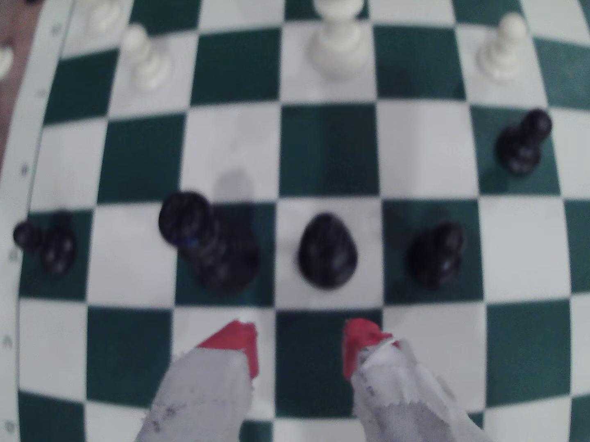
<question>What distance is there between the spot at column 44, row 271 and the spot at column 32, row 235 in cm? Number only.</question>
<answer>2.8</answer>
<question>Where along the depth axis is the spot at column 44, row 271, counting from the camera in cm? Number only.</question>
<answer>18.8</answer>
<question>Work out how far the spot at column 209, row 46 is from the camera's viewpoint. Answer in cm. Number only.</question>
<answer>20.6</answer>
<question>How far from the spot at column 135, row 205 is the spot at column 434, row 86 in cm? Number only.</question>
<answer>12.8</answer>
